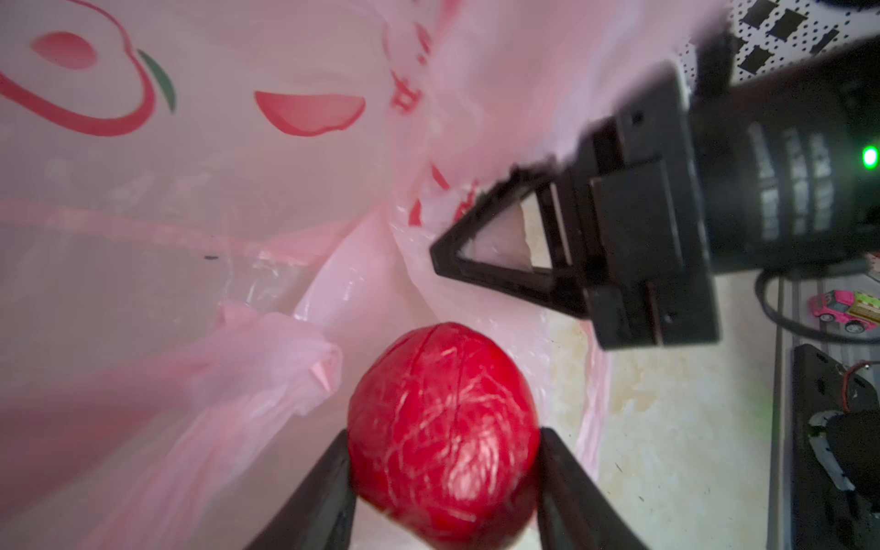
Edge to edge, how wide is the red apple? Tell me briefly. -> Around 47 mm, I'd say.
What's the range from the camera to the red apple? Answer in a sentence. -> It's about 74 mm away.
